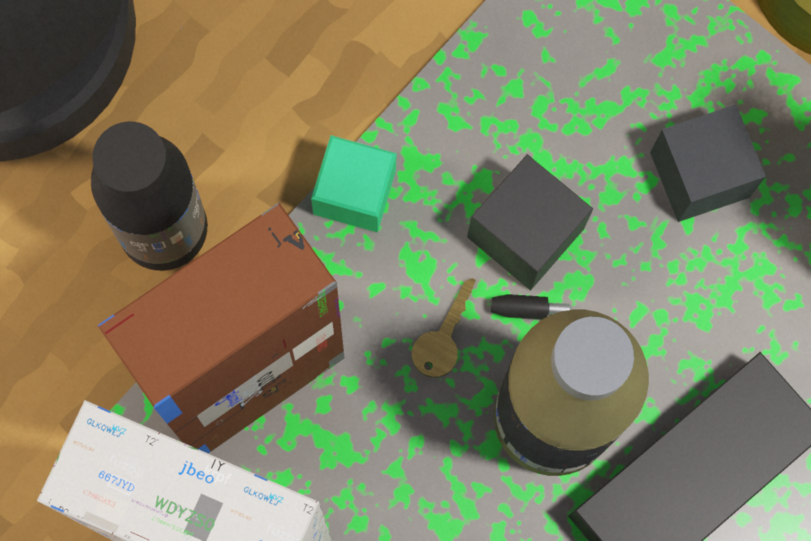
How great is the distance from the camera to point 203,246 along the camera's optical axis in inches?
32.89

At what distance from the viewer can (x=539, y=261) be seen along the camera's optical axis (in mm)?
793

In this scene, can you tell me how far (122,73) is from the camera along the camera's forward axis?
84.3cm

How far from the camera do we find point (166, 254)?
31.67 inches

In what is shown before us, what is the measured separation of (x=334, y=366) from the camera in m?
0.821

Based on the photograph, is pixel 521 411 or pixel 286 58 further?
pixel 286 58

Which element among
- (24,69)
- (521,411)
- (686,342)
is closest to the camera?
(521,411)

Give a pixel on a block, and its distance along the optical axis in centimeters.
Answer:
(529, 221), 79.7 centimeters

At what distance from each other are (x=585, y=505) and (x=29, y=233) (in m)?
0.289

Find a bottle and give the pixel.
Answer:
(148, 196)

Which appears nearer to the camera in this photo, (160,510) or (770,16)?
(160,510)

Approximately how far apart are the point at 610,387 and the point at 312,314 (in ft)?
0.389

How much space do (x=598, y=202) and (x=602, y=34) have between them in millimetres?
85

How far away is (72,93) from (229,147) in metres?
0.080

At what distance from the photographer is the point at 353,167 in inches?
31.87

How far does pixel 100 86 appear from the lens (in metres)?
0.821

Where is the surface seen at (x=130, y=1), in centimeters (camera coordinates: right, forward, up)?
(-13.1, 83.9, 12.8)

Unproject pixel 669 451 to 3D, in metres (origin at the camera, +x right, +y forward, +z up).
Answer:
(0.117, 0.786, -0.081)

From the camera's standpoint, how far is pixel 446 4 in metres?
0.865
